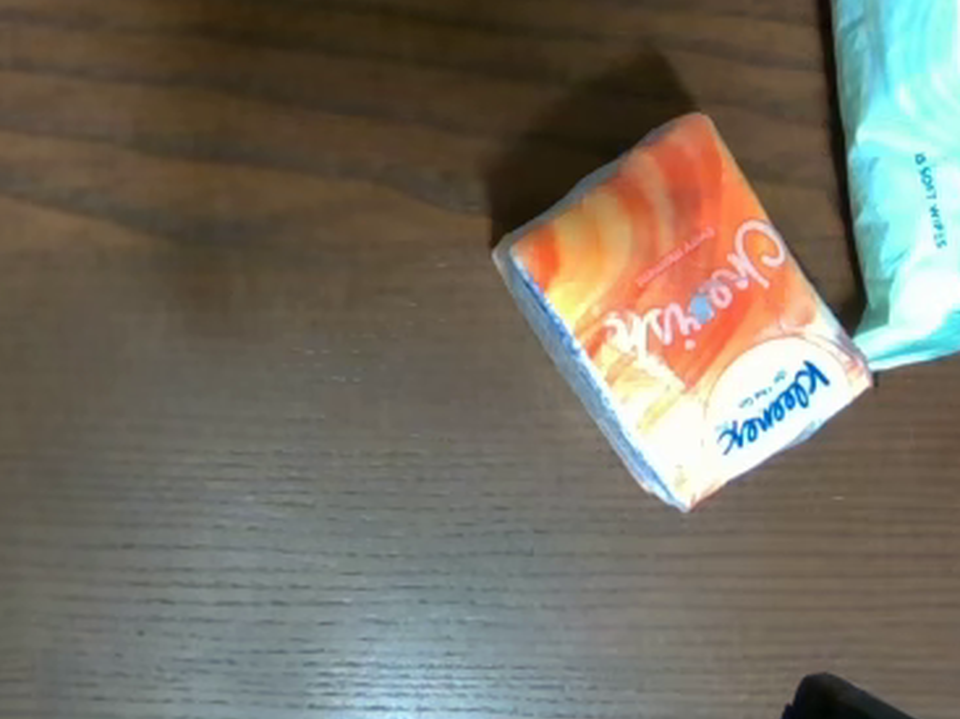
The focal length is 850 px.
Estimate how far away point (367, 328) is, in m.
0.210
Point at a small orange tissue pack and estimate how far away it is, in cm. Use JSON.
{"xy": [678, 315], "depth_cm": 18.0}
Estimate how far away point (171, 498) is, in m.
0.215
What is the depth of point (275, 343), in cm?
21.0
